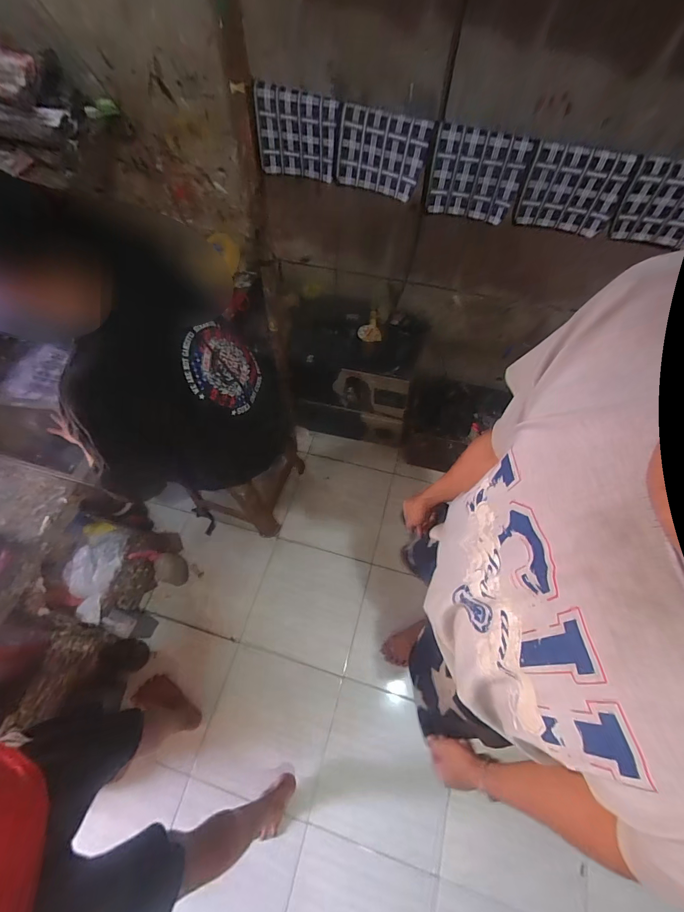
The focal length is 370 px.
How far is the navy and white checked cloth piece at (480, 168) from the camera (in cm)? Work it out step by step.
Opposite edges: (432, 160), (525, 177)
Actual size ≈ 18.7 cm
Size in pixels = sqrt((525 - 432)^2 + (177 - 160)^2) = 95 px
Distance from the camera = focal length * actual size / size in pixels = 370 * 18.7 / 95 = 72.8 cm
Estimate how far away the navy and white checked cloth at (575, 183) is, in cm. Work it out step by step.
Opposite edges: (524, 182), (622, 200)
Actual size ≈ 19.2 cm
Size in pixels = sqrt((622 - 524)^2 + (200 - 182)^2) = 100 px
Distance from the camera = focal length * actual size / size in pixels = 370 * 19.2 / 100 = 71.0 cm
